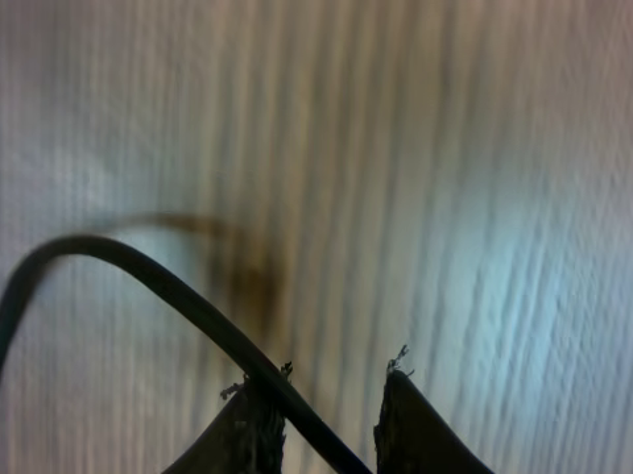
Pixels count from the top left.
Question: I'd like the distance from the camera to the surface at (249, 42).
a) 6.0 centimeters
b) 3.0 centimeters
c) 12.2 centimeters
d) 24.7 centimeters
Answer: c

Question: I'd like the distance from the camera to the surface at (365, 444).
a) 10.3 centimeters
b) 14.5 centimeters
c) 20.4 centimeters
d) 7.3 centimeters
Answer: b

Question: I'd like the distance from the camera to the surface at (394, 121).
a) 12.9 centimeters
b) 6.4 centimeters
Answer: a

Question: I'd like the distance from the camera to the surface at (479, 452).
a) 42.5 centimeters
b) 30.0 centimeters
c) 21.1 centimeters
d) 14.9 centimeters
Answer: d

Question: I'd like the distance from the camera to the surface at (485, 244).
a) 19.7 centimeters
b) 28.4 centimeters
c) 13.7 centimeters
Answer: c

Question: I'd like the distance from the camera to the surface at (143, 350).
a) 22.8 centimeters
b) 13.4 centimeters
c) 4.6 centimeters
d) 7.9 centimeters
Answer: b

